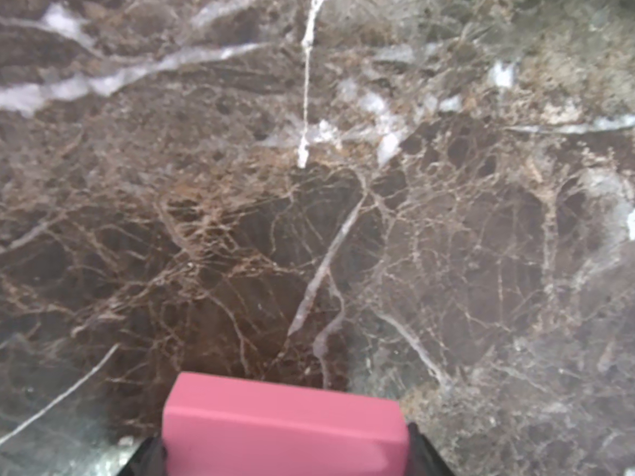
1. Is the pink block near (274, 451) less than 0.9 in from the gripper's fingertips?
yes
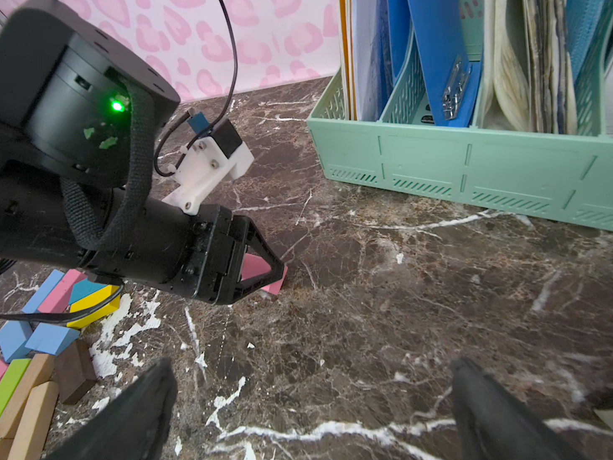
2. Is the light blue block near (50, 338) less than 30 in from the gripper's fingertips?
yes
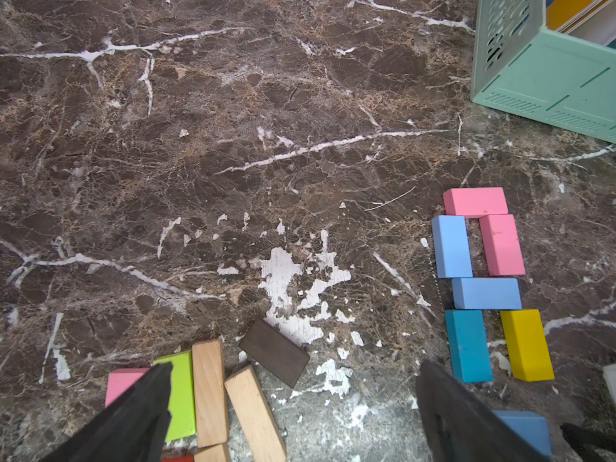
3. Is the yellow block near (522, 324) less than 6 in from the gripper's fingertips?
no
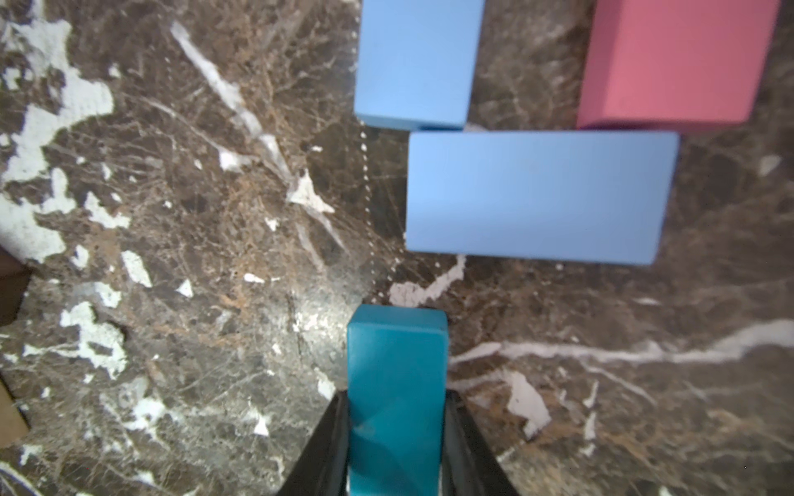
4. Is the red block near (676, 56) less than 9 in from the gripper's fingertips?
yes
